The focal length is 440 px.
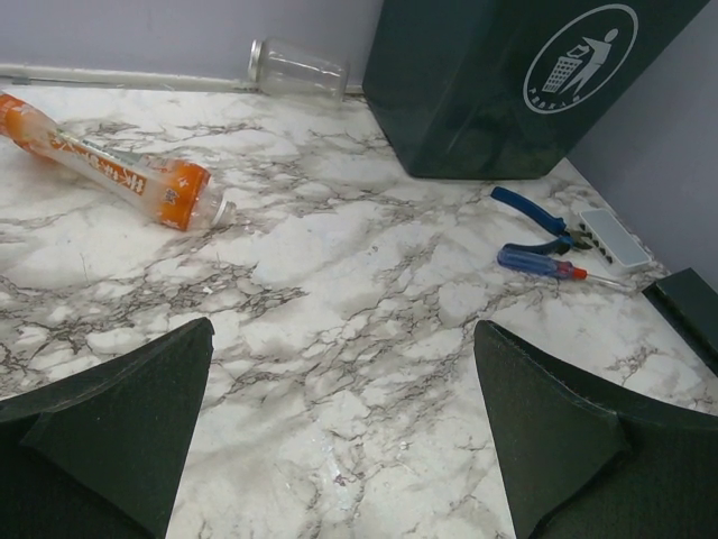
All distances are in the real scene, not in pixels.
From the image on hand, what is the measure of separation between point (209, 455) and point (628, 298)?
0.54 metres

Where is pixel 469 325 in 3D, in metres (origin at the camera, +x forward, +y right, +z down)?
(0.463, 0.112, 0.053)

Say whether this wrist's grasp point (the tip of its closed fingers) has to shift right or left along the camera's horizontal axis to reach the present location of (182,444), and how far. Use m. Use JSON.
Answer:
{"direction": "left", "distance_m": 0.045}

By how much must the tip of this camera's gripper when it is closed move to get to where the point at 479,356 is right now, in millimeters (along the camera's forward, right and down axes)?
(-6, 45, 8)

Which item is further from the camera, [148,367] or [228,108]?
[228,108]

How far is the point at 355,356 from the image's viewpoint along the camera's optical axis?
0.40m

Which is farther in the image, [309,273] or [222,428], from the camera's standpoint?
[309,273]

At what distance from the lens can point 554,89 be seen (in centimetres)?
50.9

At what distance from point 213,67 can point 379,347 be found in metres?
0.44

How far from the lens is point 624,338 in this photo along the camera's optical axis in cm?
52.8

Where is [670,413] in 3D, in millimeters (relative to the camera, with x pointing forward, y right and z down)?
(71, 50, 23)

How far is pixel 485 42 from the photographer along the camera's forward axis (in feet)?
1.42

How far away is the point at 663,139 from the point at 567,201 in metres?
0.17

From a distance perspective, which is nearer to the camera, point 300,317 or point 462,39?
point 300,317

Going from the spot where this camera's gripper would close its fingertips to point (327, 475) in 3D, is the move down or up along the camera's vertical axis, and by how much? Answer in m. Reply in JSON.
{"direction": "down", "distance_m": 0.132}

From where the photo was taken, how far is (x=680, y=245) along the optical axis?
25.90 inches

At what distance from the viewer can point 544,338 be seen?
19.13 inches

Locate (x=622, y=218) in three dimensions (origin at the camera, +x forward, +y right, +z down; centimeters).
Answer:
(72.8, 43.3, -9.4)

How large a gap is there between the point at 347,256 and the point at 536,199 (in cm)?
34.5

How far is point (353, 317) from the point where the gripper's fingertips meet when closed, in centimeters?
27.6

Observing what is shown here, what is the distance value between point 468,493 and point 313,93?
523mm

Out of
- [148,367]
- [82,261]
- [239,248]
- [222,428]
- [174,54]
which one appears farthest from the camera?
[174,54]

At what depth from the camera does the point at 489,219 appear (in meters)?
0.59

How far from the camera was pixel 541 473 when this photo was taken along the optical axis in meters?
0.09

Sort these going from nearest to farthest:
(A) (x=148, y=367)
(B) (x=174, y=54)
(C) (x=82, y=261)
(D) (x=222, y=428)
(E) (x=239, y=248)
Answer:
(A) (x=148, y=367) < (D) (x=222, y=428) < (C) (x=82, y=261) < (E) (x=239, y=248) < (B) (x=174, y=54)

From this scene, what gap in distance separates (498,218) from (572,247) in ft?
0.37

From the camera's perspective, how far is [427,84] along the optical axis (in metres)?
0.51
